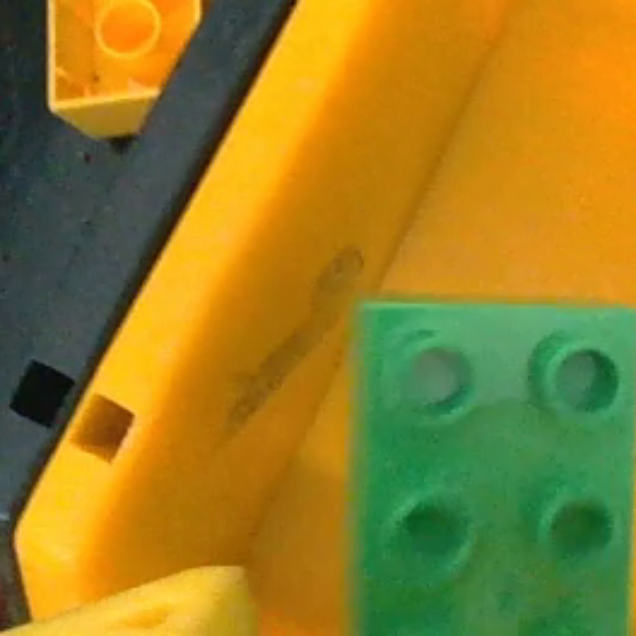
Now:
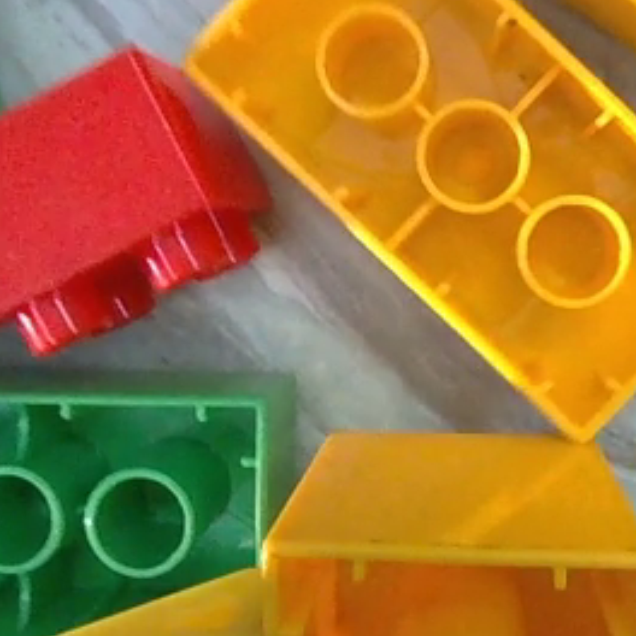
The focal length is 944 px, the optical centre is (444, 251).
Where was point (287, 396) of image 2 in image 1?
out of view
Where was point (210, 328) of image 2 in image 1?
out of view
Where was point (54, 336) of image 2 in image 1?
out of view
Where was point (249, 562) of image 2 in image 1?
on the gripper
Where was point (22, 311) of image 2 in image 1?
out of view
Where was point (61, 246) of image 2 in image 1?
out of view
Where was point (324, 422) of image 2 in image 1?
out of view
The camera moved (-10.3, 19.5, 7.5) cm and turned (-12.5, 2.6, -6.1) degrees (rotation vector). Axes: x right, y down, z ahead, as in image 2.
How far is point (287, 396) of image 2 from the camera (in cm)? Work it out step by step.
Match in image 1: out of view, so can't triangulate
Depth by eye ≈ 12.7 cm
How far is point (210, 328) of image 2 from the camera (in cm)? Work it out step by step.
Match in image 1: out of view, so can't triangulate
Depth by eye ≈ 13.1 cm
